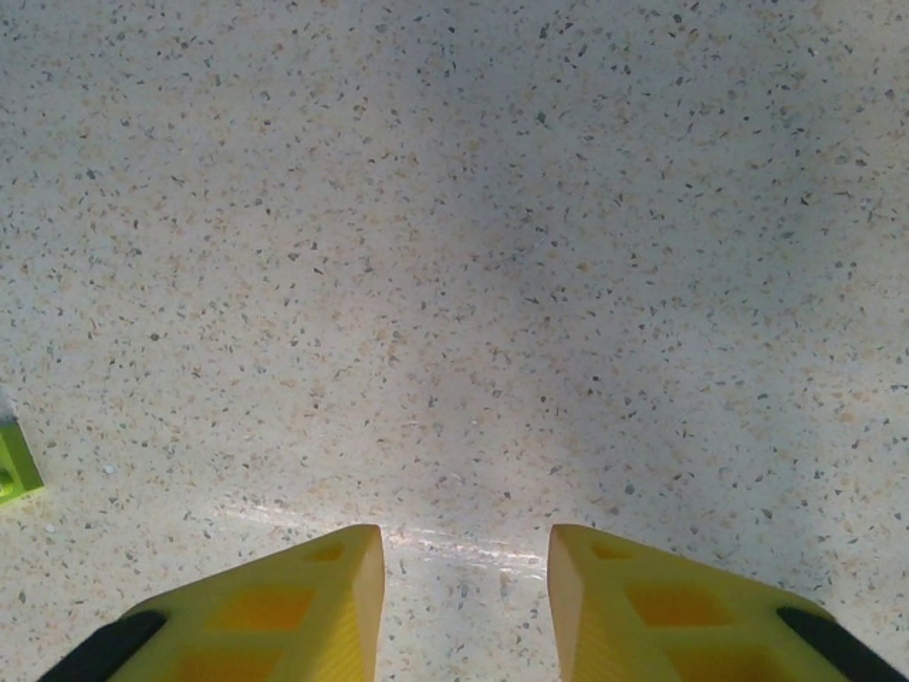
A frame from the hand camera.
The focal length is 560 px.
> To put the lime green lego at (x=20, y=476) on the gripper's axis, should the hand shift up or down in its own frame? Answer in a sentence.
In the gripper's frame, the vertical direction toward the lime green lego at (x=20, y=476) is down.
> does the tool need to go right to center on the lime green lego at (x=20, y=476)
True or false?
false
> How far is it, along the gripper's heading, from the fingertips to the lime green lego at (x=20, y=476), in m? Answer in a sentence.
The approach depth from the fingertips to the lime green lego at (x=20, y=476) is about 0.119 metres.
